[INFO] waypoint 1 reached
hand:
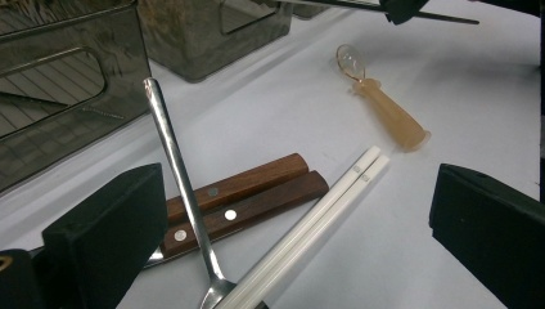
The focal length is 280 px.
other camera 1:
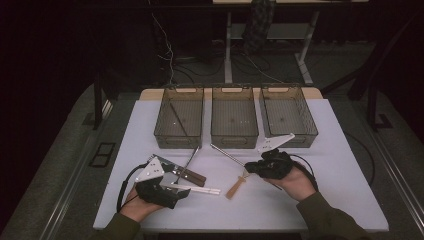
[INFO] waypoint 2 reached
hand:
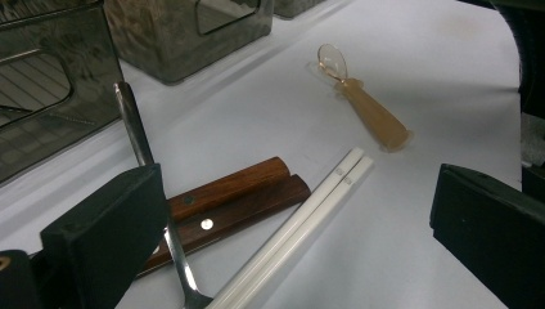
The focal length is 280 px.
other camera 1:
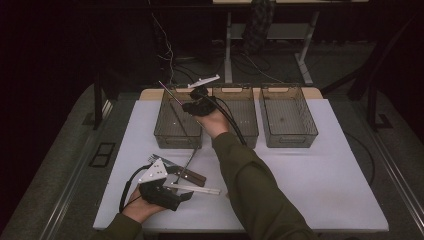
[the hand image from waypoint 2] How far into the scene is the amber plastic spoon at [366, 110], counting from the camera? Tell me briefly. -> 8.5 inches.
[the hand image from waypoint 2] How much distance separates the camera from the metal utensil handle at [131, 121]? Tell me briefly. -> 6.2 inches, roughly.
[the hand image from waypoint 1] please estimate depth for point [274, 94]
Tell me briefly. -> I'd estimate 9.3 inches.
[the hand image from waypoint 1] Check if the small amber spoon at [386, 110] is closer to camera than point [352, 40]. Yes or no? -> yes
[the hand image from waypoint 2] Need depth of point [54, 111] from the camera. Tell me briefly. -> Looks like 6.1 inches.
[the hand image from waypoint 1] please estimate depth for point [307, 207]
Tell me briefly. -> Somewhere near 6.4 inches.
